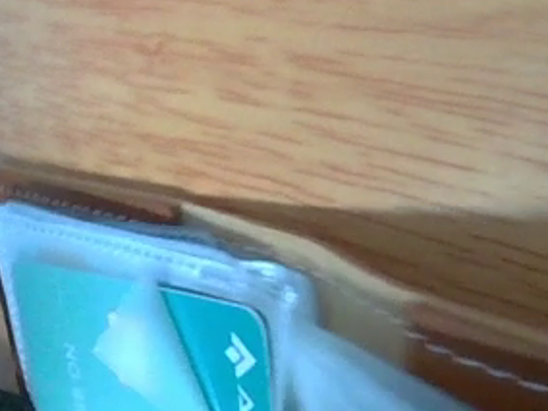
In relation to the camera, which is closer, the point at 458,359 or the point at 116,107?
the point at 458,359

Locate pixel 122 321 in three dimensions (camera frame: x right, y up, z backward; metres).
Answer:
(-0.020, -0.016, -0.101)

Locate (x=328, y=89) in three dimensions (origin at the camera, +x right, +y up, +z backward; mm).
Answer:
(6, 11, -78)

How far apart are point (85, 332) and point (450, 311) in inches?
2.24

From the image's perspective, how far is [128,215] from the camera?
10.9 cm

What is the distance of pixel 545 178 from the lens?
0.208 ft

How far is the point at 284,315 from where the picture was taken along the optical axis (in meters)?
0.083

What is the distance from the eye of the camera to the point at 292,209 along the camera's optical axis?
0.085 meters

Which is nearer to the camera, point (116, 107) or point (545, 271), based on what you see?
point (545, 271)

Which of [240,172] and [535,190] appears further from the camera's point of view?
[240,172]

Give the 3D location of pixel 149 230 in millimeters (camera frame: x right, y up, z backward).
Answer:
(-16, -3, -98)

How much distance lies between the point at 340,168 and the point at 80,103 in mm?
49

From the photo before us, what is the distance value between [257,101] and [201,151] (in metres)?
0.012

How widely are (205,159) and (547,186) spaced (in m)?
0.044

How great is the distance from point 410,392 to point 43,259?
6.0 centimetres

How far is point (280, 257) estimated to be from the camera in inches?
3.47

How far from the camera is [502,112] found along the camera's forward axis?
0.065m

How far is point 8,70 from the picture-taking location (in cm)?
12.5

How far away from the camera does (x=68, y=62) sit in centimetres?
11.2

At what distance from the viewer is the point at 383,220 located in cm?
7.7
